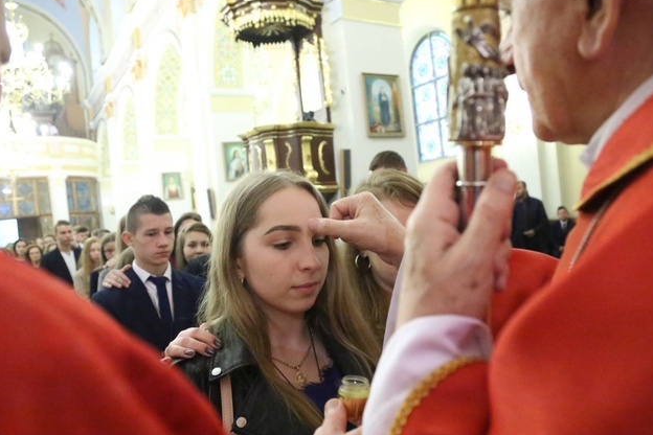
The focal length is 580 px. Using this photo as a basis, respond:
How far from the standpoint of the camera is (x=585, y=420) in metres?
0.60

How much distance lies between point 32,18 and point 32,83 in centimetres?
1381

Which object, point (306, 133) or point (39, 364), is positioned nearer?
point (39, 364)

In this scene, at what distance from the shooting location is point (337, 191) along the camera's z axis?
722 centimetres

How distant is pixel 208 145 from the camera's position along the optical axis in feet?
33.1

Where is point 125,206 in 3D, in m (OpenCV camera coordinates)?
(-6.00, -0.33, 16.98)

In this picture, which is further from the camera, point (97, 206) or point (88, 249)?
point (97, 206)

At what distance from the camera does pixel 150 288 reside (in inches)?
145

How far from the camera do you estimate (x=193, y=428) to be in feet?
2.17

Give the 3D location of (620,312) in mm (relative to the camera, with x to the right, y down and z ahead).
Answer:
(310, 100, 619)

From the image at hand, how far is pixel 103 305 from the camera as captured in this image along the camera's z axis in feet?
11.3

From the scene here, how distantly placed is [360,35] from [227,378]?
6223 mm

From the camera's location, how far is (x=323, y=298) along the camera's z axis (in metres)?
2.06

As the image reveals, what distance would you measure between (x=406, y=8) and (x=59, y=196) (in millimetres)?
16029

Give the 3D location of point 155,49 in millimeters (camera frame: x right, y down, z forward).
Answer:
(-3762, -3687, 12617)

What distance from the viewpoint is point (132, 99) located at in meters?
15.3

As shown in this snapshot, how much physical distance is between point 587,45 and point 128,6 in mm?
15652

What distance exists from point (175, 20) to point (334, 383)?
1057 cm

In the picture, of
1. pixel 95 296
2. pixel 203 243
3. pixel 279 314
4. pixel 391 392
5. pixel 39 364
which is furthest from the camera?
pixel 203 243

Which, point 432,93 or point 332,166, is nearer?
point 332,166

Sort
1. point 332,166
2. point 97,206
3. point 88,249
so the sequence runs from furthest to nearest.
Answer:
1. point 97,206
2. point 332,166
3. point 88,249

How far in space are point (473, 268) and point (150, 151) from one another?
13.7 m

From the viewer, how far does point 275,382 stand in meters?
1.68
